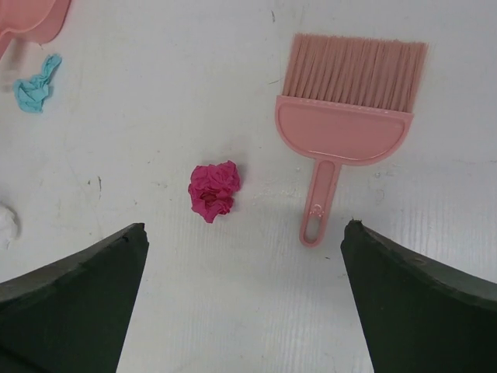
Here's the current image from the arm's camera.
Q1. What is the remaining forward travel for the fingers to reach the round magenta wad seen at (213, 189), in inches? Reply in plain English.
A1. For the fingertips to be even with the round magenta wad seen at (213, 189), the arm must advance 4.8 inches.

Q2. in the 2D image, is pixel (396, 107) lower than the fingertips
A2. No.

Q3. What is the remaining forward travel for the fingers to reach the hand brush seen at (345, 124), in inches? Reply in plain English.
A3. For the fingertips to be even with the hand brush seen at (345, 124), the arm must advance 6.0 inches.

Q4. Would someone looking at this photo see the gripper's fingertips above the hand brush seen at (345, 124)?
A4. No.

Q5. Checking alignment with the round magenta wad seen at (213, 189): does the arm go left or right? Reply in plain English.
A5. Relative to the gripper, the round magenta wad seen at (213, 189) is on the left.

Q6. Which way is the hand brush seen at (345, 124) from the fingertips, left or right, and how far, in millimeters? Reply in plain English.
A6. The lateral offset of the hand brush seen at (345, 124) from the gripper fingertips is 88 millimeters right.

